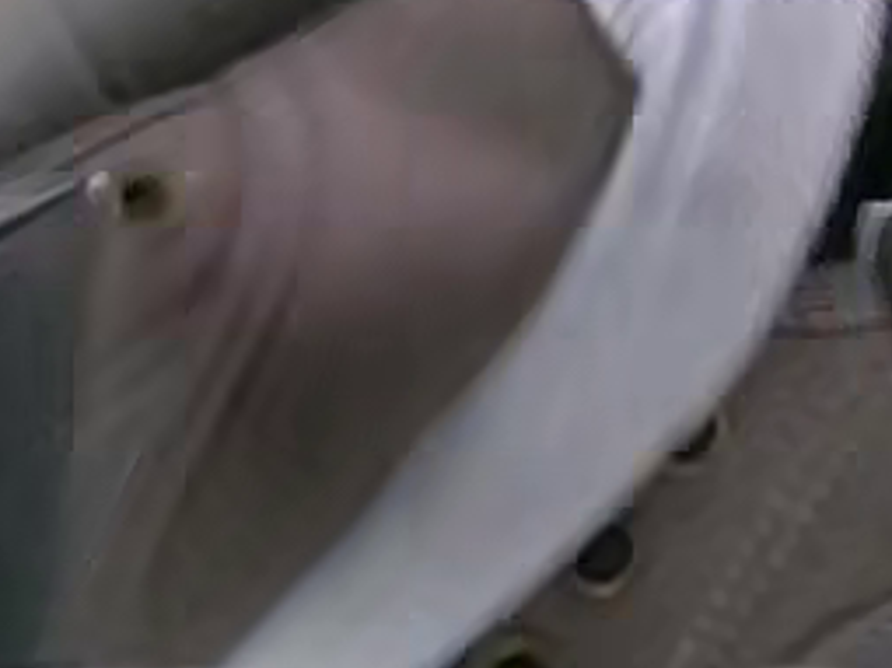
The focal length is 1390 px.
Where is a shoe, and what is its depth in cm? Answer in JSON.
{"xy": [452, 257], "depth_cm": 11.9}
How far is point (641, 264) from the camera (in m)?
0.12
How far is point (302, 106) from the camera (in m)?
0.13
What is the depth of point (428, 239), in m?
0.12
